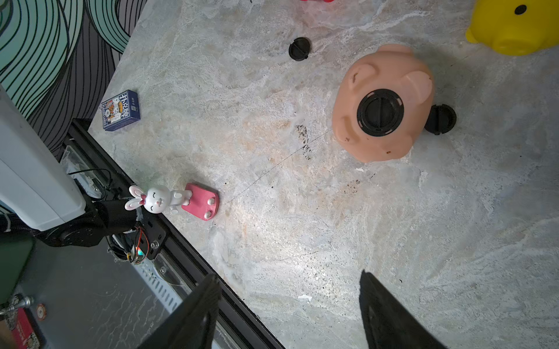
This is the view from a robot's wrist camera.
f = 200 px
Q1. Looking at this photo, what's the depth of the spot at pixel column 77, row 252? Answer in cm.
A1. 47.6 centimeters.

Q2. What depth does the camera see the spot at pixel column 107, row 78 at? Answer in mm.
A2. 514 millimeters.

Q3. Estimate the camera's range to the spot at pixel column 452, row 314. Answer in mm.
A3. 256 millimeters.

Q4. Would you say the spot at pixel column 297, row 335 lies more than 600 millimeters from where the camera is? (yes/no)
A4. No.

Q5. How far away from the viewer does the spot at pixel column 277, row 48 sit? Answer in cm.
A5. 34.2 centimeters.

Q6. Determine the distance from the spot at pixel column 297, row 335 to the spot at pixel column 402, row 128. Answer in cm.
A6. 31.8 centimeters.

